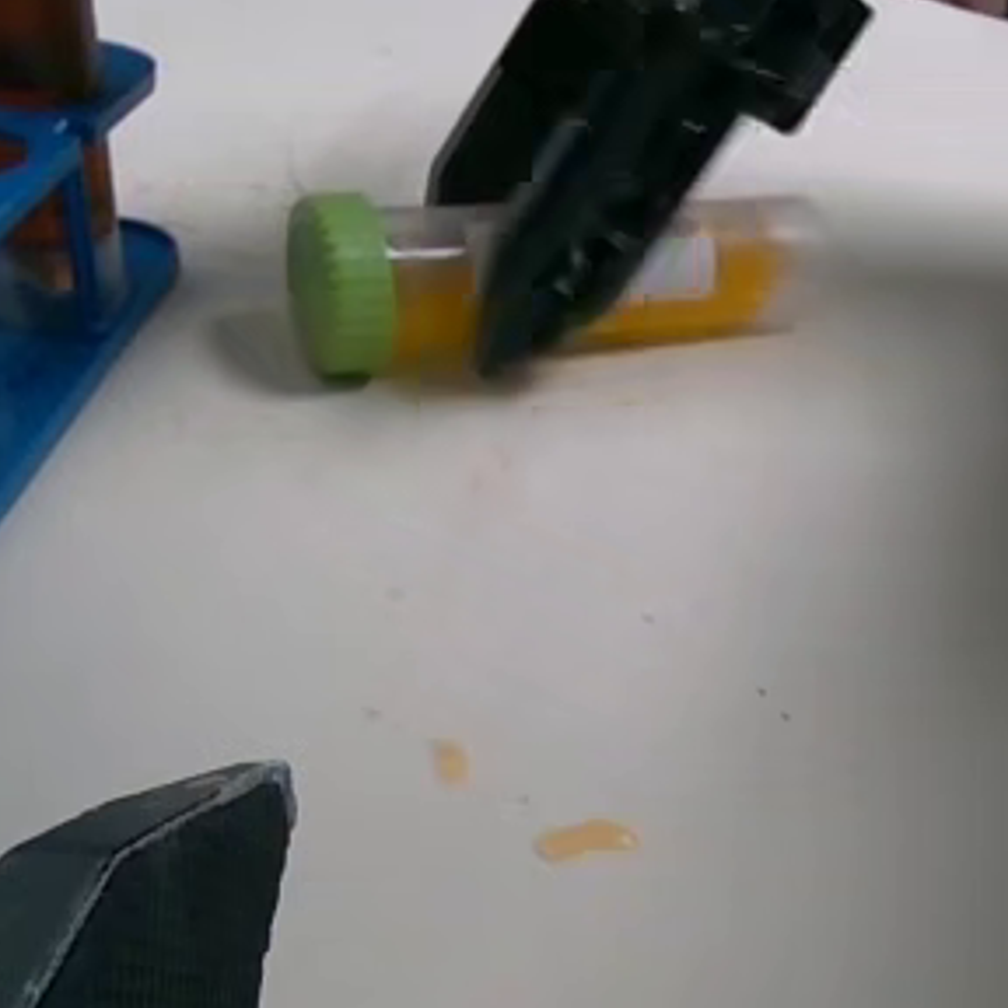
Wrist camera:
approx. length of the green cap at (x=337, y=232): 3.4 cm
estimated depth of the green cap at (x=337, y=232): 25.6 cm
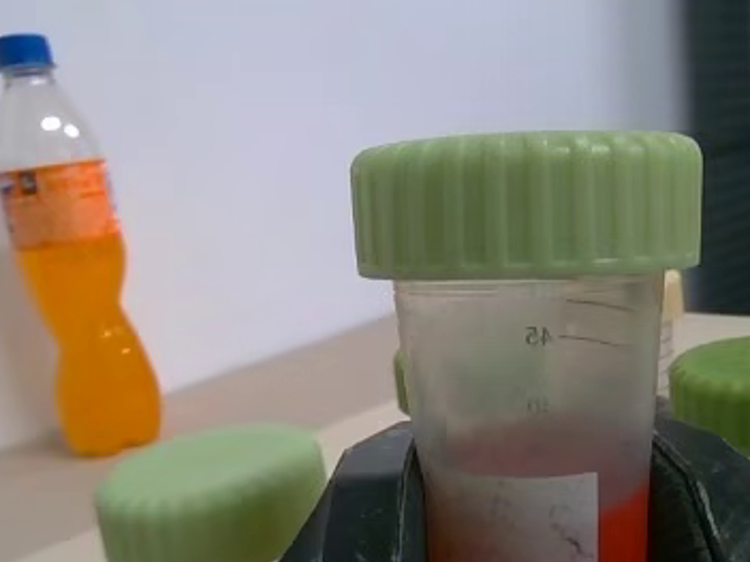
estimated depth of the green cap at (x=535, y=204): 6.7 cm
